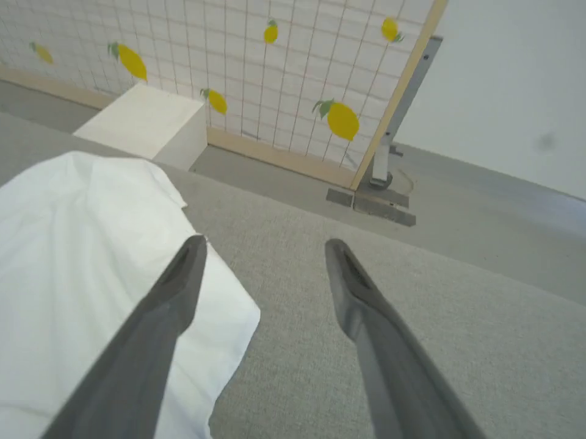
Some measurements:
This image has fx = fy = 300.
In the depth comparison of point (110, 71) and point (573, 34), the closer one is point (573, 34).
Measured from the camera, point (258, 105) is 772 millimeters away.
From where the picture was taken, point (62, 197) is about 268 millimeters away.
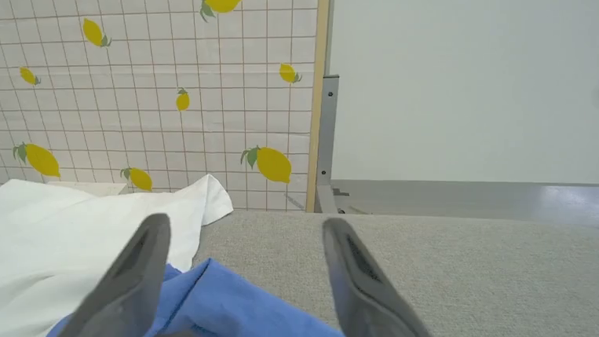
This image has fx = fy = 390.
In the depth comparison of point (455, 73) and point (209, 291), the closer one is point (209, 291).
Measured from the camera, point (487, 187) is 1143 millimeters away.
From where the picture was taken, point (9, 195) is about 322 millimeters away.
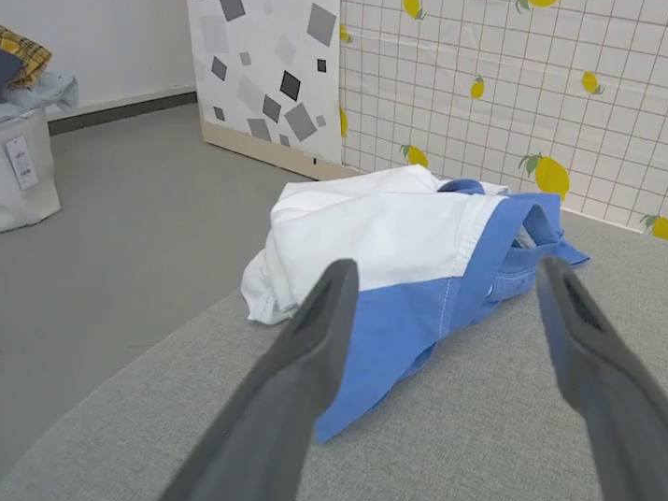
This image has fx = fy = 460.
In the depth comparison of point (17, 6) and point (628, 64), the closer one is point (628, 64).
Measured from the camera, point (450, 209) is 271 millimeters away.
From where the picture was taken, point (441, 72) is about 1010 millimeters away.
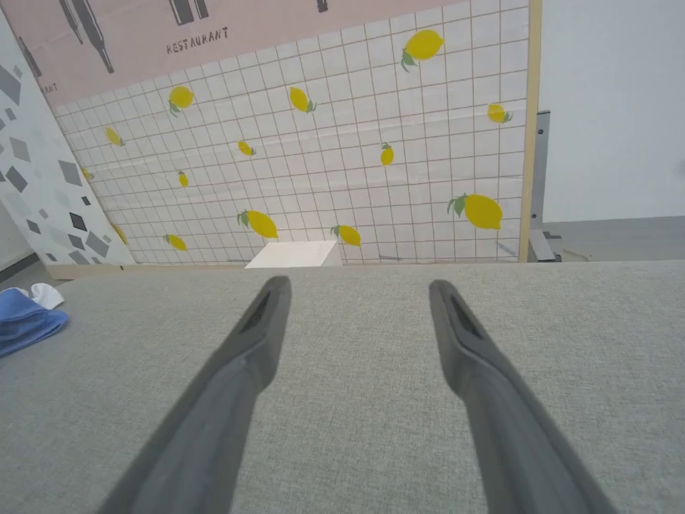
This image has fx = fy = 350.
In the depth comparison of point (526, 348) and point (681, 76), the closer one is point (526, 348).
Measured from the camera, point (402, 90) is 715 millimeters away.
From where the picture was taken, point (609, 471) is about 157 millimeters away.
